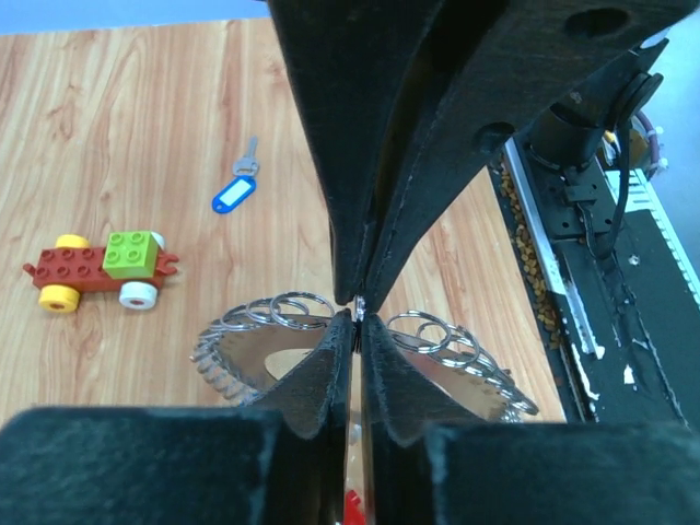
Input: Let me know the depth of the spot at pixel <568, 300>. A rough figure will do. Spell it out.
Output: Forty centimetres.
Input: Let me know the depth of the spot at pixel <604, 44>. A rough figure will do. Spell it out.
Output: Seven centimetres.
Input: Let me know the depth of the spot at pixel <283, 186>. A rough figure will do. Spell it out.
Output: Forty-six centimetres.
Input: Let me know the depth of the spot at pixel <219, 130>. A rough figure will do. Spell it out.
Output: Forty-nine centimetres.
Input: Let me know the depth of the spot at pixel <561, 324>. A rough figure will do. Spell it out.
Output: Thirty-nine centimetres.
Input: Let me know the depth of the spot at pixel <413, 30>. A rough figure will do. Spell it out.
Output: Seven centimetres.
